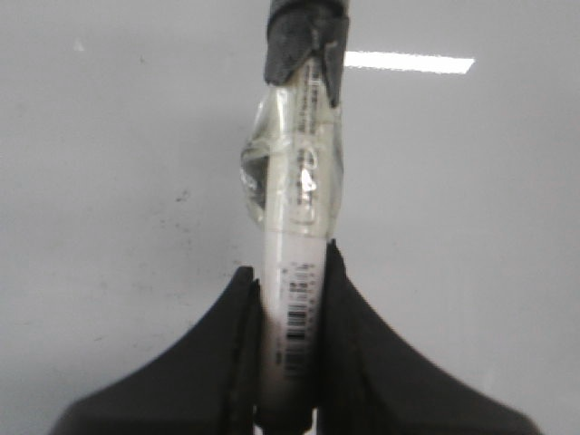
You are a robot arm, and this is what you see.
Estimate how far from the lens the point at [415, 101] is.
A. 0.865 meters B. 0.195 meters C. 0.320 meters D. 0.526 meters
B
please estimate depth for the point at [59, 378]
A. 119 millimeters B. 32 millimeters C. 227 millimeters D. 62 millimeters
C
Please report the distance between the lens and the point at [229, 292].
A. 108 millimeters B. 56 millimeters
A
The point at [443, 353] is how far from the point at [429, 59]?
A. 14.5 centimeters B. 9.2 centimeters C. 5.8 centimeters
A
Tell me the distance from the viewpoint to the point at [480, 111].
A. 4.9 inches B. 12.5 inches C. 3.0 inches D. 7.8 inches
D
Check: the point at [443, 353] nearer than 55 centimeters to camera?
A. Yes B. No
A
